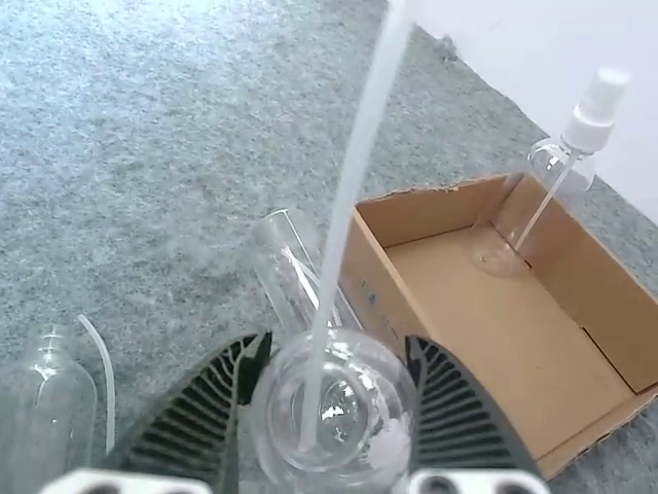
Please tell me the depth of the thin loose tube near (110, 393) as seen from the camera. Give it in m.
Looks like 0.208 metres.
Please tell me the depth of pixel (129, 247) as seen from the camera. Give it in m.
Looks like 0.260 metres.
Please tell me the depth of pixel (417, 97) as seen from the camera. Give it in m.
Looks like 0.492 metres.
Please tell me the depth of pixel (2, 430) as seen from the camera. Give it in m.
Looks like 0.190 metres.
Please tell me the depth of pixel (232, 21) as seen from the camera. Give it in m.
Looks like 0.434 metres.
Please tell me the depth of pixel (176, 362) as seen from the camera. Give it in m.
Looks like 0.223 metres.
